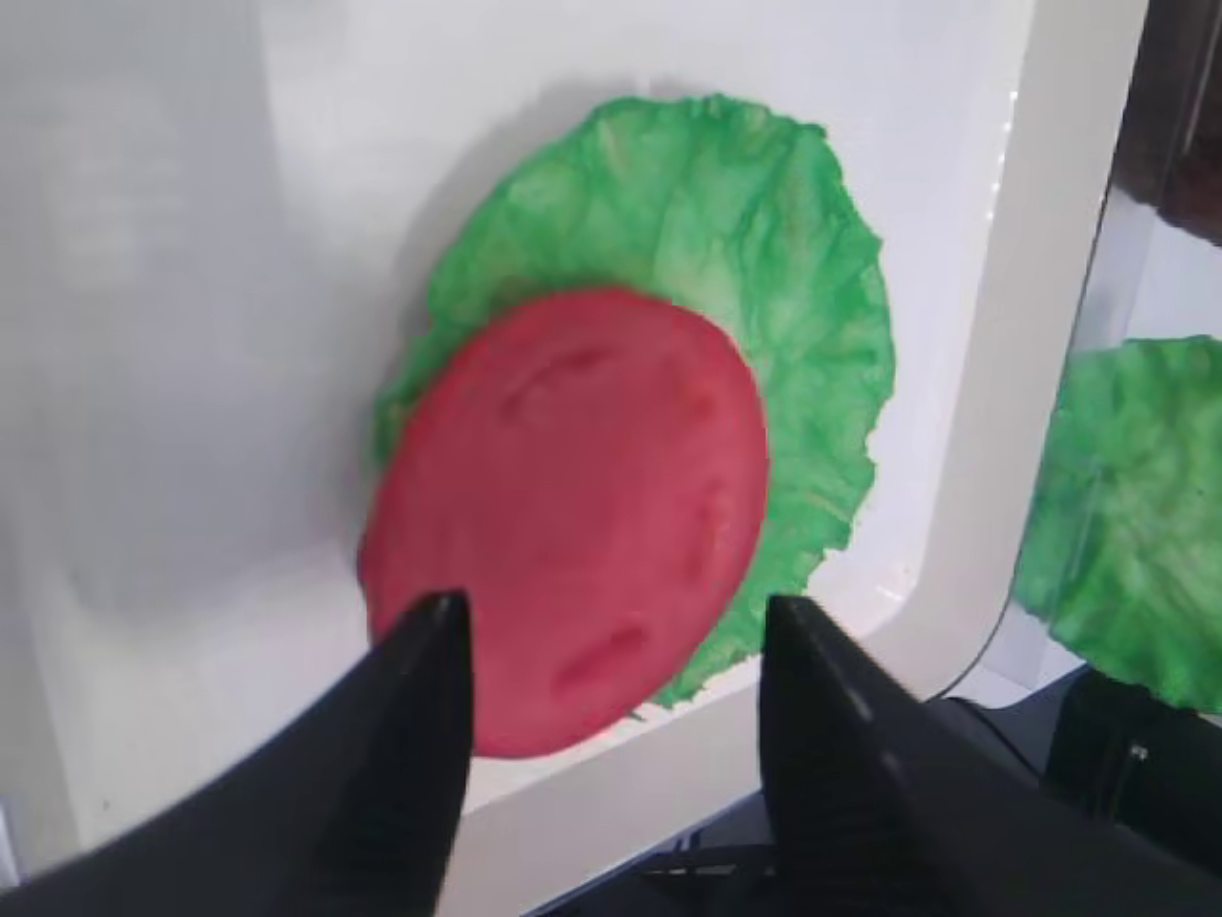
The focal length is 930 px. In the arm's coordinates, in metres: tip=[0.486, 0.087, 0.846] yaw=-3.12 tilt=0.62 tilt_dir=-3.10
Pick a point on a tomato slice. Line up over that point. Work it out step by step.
Tomato slice: pixel (573, 514)
Where the gripper would land: (514, 551)
Gap right in the picture: about 0.010 m
Gap up in the picture: about 0.004 m
Picture right, in the arm's axes = (cos(yaw), sin(yaw)) = (cos(-3.12), sin(-3.12)) = (-1.000, -0.022)
Picture up, in the arm's axes = (-sin(yaw), cos(yaw)) = (0.022, -1.000)
Move = gap right * picture right + gap up * picture up = 0.010 * (-1.000, -0.022) + 0.004 * (0.022, -1.000) = (-0.010, -0.004) m
New position = tip + move = (0.486, 0.087) + (-0.010, -0.004) = (0.476, 0.083) m
Distance to move = sqrt((-0.010)^2 + (-0.004)^2) = 0.011 m
Lined up to begin with (within 0.02 m)? 0.011 < 0.02, so yes
